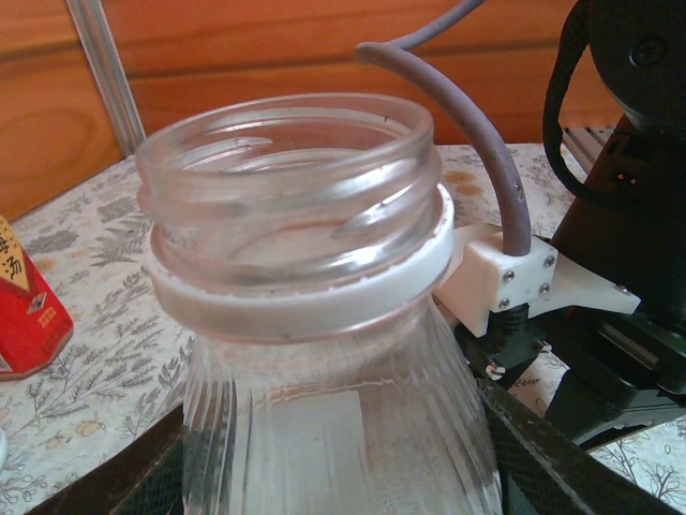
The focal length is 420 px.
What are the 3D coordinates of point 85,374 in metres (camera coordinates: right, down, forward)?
(-0.183, 0.084, 0.293)

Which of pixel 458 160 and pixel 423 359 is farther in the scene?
pixel 458 160

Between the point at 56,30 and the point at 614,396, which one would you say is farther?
the point at 56,30

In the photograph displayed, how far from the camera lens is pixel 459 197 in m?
0.47

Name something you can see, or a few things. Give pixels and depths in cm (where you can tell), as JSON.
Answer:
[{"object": "red bottle", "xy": [21, 311], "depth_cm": 28.1}, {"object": "clear bottle", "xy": [311, 322]}]

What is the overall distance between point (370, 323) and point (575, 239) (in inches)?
5.18

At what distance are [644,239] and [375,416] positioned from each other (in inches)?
5.08

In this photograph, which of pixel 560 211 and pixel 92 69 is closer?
pixel 560 211

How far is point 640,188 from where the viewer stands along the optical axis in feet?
0.48

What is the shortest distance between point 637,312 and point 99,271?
0.43 m

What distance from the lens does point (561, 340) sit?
15.8 centimetres

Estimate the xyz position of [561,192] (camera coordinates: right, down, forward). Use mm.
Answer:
(242, -71, 463)

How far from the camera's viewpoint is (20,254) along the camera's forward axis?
286 mm

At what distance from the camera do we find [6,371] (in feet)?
0.94

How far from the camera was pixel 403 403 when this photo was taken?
75 mm

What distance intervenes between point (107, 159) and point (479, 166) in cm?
63.6

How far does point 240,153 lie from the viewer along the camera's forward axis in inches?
4.26

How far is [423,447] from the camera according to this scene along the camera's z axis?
0.07m
